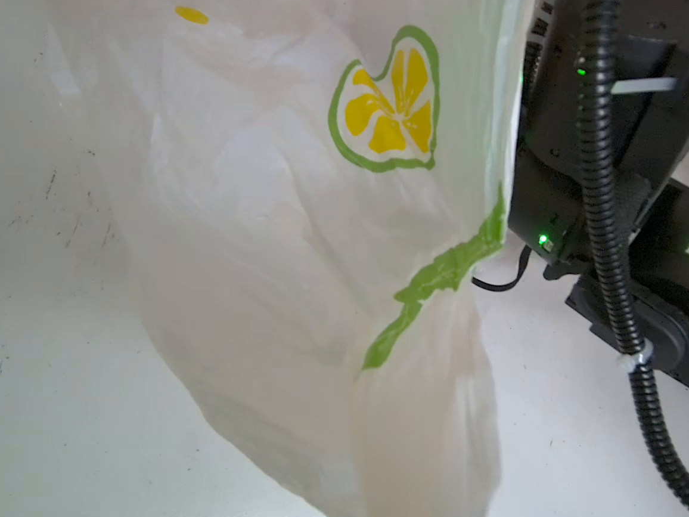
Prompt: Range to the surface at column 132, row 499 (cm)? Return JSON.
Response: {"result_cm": 27.7}

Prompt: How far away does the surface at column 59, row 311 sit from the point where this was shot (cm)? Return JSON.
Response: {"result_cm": 30.1}

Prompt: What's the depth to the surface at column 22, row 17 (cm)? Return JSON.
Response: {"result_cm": 35.2}

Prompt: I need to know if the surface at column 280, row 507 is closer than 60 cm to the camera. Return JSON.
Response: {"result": true}

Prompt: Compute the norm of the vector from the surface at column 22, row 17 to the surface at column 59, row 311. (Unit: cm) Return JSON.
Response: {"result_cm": 20.8}

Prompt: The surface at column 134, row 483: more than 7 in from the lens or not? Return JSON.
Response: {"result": true}

